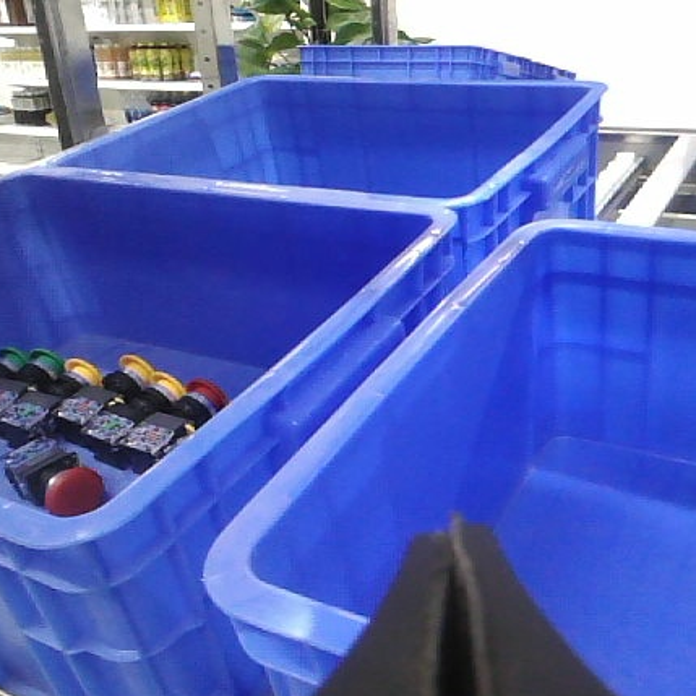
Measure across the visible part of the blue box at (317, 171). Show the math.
True span ≈ 48.8 cm
Opposite edges: (60, 166), (594, 177)
Span in pixels = √((594 − 60)² + (177 − 166)²) = 534 px
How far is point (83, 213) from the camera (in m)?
0.670
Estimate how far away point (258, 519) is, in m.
0.288
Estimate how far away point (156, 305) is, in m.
0.692
